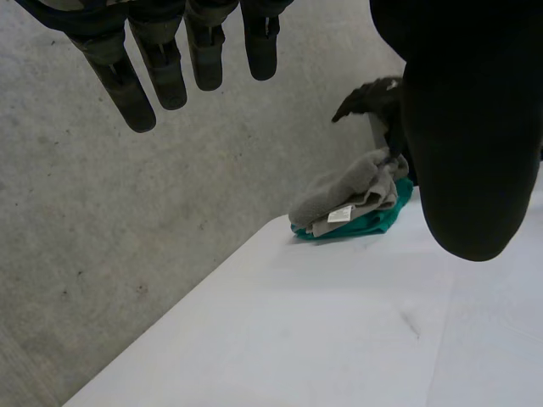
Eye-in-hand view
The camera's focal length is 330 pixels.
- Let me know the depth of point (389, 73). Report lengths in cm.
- Point (389, 73) sits about 200.7 centimetres away.
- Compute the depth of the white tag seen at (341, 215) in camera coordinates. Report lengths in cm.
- Looks like 60.0 centimetres.
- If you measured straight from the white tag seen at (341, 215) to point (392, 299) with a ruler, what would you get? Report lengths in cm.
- Roughly 21.1 centimetres in a straight line.
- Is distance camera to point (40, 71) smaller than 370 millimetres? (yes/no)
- no
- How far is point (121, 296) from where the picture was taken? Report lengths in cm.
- Point (121, 296) sits about 63.7 centimetres away.
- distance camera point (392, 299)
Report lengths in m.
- About 0.416 metres.
